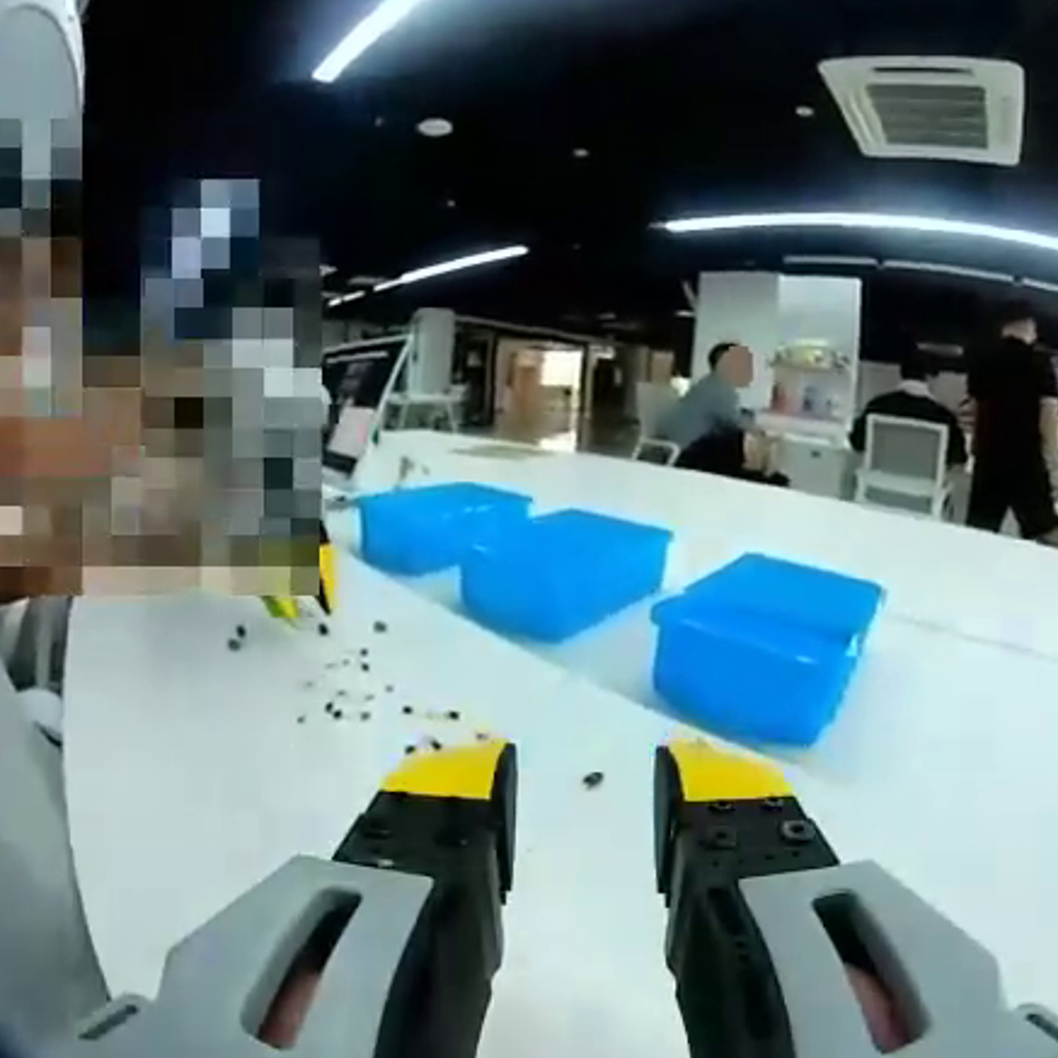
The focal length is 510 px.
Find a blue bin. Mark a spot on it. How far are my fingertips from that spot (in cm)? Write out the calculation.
Where the fingertips would meet: at (628, 713), depth ≈ 12.8 cm
Blue bin: at (553, 575), depth ≈ 34.5 cm
Ahead = object depth − fingertip depth = 34.5 − 12.8 = 21.7 cm
Right of the fingertips ≈ -3.4 cm
Down from the fingertips ≈ -0.8 cm
Distance = √(ahead² + right² + down²) = √(21.7² + (-3.4)² + (-0.8)²) = 22.0 cm
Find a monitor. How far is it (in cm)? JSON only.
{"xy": [359, 369], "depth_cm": 76.2}
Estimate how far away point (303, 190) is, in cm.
303.9
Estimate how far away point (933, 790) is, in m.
0.191
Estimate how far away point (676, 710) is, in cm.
28.0
